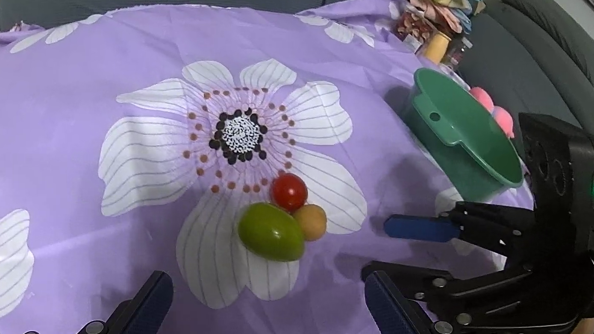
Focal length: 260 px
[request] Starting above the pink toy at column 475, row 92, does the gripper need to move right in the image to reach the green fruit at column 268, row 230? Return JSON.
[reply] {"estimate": "no"}
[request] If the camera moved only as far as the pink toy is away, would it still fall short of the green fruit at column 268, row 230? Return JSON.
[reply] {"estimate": "no"}
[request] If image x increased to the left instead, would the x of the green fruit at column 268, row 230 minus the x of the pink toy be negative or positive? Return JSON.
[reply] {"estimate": "positive"}
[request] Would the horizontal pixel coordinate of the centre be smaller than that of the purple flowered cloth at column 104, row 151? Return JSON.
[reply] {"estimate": "no"}
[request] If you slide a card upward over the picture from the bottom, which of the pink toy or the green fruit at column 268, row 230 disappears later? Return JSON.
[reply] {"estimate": "the pink toy"}
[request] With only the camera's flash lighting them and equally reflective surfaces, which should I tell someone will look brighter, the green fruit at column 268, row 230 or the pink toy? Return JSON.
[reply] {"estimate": "the green fruit"}
